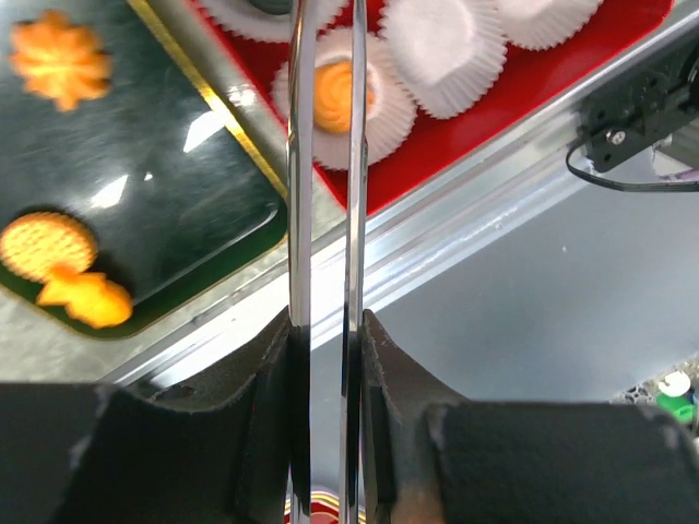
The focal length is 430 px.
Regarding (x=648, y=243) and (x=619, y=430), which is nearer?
(x=619, y=430)

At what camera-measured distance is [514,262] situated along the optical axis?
389 mm

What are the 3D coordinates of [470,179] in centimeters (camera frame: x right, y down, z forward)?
(9.3, -6.5, 32.4)

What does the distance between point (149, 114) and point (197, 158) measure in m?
0.036

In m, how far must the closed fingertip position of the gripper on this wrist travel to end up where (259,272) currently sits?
0.193

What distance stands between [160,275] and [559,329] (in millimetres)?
409

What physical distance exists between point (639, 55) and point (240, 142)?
0.911 ft

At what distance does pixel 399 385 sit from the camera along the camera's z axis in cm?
8.0

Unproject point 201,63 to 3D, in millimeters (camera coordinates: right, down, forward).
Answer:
(-80, -110, 233)

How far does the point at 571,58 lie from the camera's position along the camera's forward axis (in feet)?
0.778

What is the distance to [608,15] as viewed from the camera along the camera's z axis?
0.779 ft

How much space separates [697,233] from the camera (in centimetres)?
42.5

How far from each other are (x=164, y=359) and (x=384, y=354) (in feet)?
1.039

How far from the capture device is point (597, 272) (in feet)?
1.395

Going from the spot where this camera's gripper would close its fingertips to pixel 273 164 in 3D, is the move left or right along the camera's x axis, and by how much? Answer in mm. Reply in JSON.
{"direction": "left", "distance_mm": 43}

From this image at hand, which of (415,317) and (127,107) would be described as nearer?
(127,107)

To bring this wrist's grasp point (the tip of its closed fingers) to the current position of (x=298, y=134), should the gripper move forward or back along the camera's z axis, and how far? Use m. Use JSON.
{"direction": "back", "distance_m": 0.055}

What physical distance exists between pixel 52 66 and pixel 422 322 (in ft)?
1.087

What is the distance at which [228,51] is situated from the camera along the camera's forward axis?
18.3cm

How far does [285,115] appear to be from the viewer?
0.233m

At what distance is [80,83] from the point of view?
0.216 m

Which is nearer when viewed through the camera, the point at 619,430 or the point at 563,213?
the point at 619,430

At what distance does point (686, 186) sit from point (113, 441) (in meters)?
0.350

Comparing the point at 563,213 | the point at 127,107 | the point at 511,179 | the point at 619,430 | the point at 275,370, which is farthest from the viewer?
the point at 563,213

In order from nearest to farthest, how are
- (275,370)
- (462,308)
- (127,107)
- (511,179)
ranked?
(275,370), (127,107), (511,179), (462,308)

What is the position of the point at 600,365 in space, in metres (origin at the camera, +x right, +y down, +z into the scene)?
(0.324, 0.129, 0.544)

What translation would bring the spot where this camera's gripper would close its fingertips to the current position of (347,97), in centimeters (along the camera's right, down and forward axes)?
(0.6, -11.5, 10.0)
